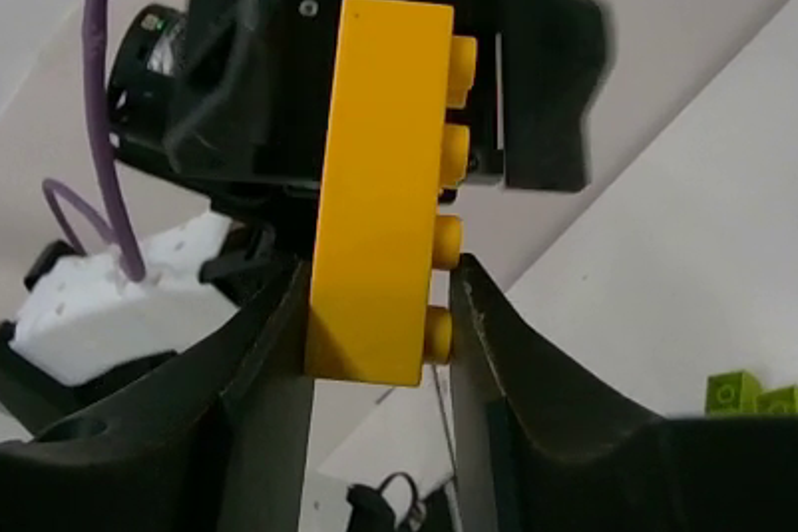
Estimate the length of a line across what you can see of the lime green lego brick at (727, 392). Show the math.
Real size ≈ 3.5 cm
Endpoints: (707, 392), (759, 392)
Size in the image = 759 − 707 = 52 px
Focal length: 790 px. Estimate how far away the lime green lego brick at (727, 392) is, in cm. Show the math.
Depth = focal length × real size / size in the image = 790 × 3.5 / 52 = 53.2 cm
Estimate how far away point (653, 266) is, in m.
0.729
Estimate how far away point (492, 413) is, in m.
0.077
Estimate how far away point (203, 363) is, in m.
0.093
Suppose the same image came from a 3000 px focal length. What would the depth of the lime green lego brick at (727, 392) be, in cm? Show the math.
Depth = focal length × real size / size in the image = 3000 × 3.5 / 52 = 201.9 cm
